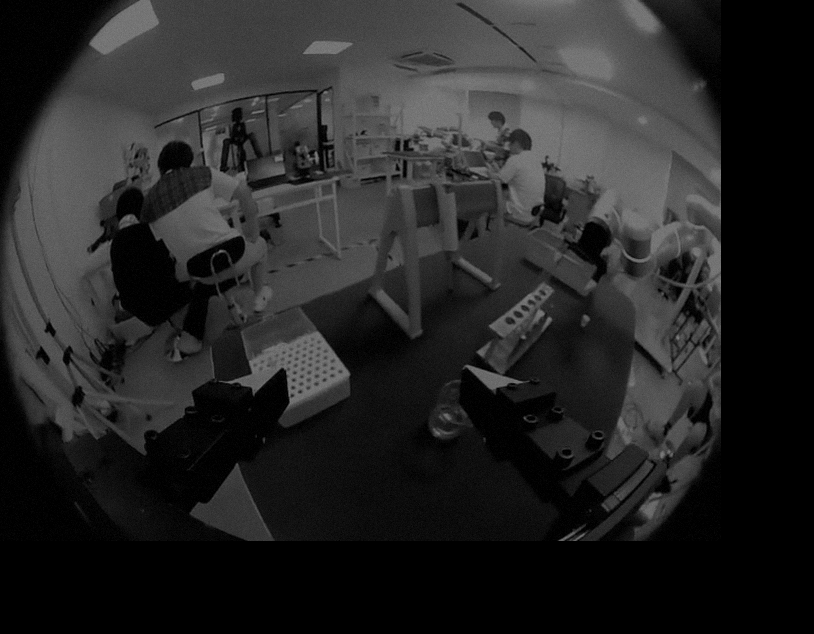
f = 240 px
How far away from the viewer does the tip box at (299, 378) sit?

31.0 centimeters

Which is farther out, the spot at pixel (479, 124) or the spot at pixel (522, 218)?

The spot at pixel (479, 124)

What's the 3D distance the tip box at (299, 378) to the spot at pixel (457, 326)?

33.5 centimeters

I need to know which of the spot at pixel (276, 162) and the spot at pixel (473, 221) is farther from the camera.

The spot at pixel (276, 162)

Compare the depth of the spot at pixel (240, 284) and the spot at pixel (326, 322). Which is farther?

The spot at pixel (240, 284)

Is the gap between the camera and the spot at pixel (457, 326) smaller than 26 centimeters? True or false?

False

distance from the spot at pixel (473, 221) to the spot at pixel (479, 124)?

615.3 centimeters

